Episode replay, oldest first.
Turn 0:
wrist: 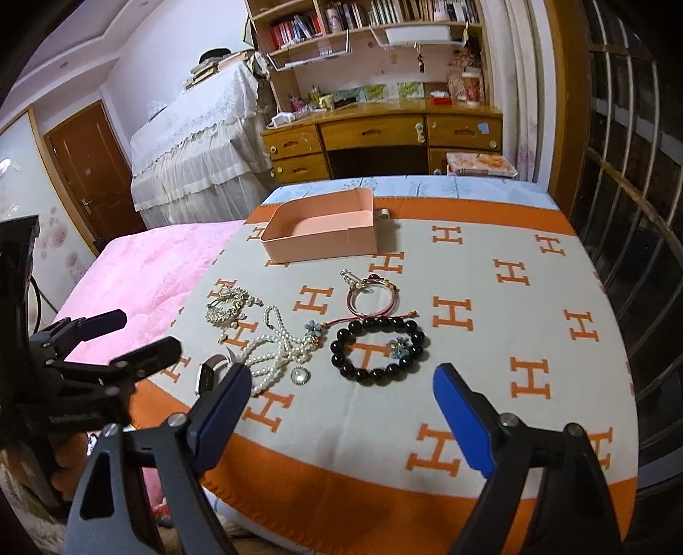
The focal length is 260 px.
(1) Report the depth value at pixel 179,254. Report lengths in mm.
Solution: Estimated at 814 millimeters.
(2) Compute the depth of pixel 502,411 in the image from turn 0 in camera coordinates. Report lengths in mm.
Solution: I'd estimate 190 millimeters.
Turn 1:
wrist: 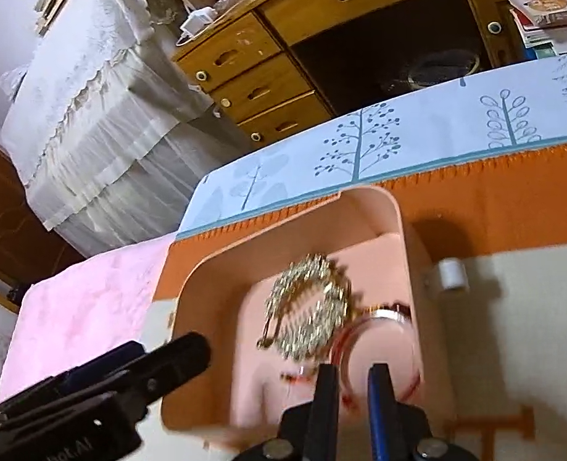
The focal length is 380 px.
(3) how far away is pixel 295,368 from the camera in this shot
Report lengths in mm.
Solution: Looks like 228 millimeters.
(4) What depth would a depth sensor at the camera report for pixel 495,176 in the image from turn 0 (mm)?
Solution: It's roughly 723 millimeters from the lens.
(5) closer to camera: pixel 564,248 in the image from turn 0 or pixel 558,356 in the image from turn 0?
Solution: Pixel 558,356 in the image from turn 0 sits closer.
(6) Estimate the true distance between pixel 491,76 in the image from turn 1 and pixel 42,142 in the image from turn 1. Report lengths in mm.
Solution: I get 1961 millimeters.
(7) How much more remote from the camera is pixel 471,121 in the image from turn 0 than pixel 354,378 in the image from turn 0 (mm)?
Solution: 568 millimeters farther.
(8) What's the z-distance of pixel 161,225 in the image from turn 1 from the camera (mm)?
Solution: Around 1662 millimeters.
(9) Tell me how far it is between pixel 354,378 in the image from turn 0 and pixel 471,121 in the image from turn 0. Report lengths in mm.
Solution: Around 1113 millimeters, point to point.
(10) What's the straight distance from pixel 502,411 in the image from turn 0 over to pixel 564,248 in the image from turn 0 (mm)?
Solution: I'd say 287 millimeters.
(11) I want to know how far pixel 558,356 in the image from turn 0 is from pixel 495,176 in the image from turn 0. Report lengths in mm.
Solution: My estimate is 766 millimeters.
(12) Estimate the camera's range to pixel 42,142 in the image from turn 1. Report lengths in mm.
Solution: 1600 millimeters, roughly.
